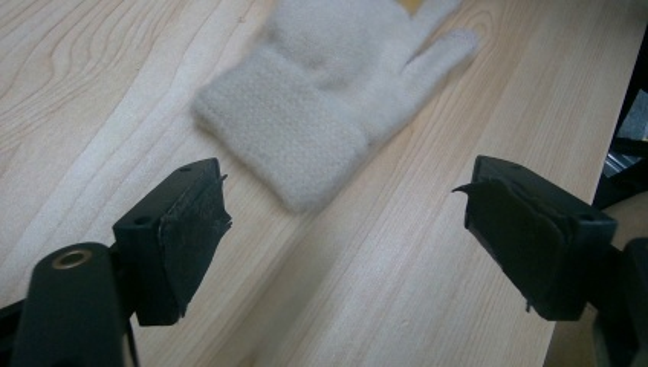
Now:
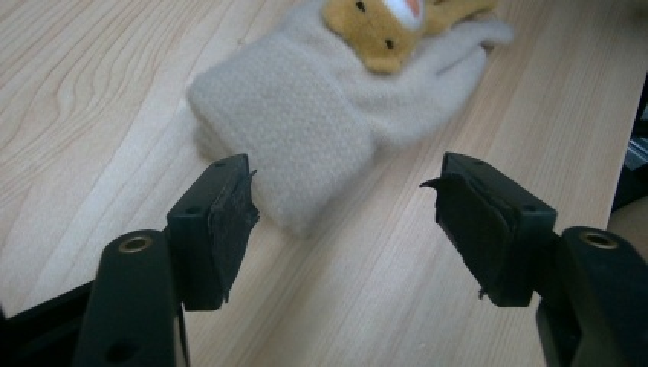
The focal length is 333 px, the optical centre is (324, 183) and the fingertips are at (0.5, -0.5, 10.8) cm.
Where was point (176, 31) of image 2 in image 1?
[177, 4]
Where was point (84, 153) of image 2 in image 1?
[77, 115]
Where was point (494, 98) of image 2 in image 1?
[485, 92]
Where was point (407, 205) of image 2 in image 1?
[396, 188]
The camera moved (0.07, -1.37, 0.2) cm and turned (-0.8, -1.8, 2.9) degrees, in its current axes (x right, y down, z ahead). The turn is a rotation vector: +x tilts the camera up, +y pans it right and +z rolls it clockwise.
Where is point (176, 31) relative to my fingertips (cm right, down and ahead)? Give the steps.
Match in image 1: (177, 4)
Lens distortion: small
With the camera's turn undone = (177, 4) rotated by (0.8, 1.8, -2.9) degrees = (179, 8)
Parallax in y = 8 - 31 = -23 px
Pixels from centre = 8 - 183 = -175 px
Depth = (focal length * move down - pixels from centre * move ahead) / parallax = (333 * (-1.37) - (-175) * 0.2) / (-23) = (-456.21 - (-35)) / (-23) = -421.21 / (-23) = 18.3 cm
Right of the camera ≈ -8.2 cm
Down from the camera ≈ -8.5 cm
Offset = (right, down, depth) - fingertips = (-8.2, -8.5, 18.3) - (0.5, -0.5, 10.8) = (-8.7, -8.0, 7.5) cm
Is that point where the fingertips would close? no
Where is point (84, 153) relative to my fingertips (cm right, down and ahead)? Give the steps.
Match in image 1: (77, 115)
Lens distortion: small
With the camera's turn undone = (77, 115) rotated by (0.8, 1.8, -2.9) degrees = (89, 124)
Parallax in y = 124 - 153 = -29 px
Pixels from centre = 124 - 183 = -59 px
Depth = (focal length * move down - pixels from centre * move ahead) / parallax = (333 * (-1.37) - (-59) * 0.2) / (-29) = (-456.21 - (-11.8)) / (-29) = -444.41 / (-29) = 15.3 cm
Right of the camera = (x - centre x) * depth / focal length = (84 - 324) * 15.3 / 333 = -11.0 cm
Down from the camera = (y - centre y) * depth / focal length = (153 - 183) * 15.3 / 333 = -1.4 cm
Offset = (right, down, depth) - fingertips = (-11.0, -1.4, 15.3) - (0.5, -0.5, 10.8) = (-11.5, -0.9, 4.5) cm
Is that point where the fingertips would close? no
